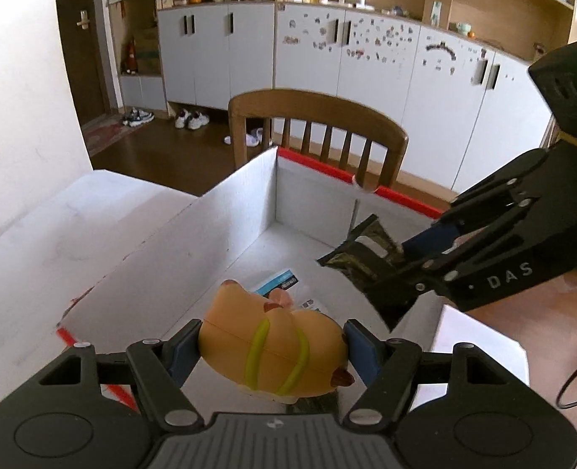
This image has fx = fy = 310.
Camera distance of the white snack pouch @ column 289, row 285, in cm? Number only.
31.9

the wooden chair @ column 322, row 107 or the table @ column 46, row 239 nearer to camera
table

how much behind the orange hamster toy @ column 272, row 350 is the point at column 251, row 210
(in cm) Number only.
22.7

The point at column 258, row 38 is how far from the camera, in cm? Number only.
167.6

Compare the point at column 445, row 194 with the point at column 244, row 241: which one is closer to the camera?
point at column 244, row 241

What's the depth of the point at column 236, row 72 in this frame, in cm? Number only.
189.2

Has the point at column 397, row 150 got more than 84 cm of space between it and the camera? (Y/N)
N

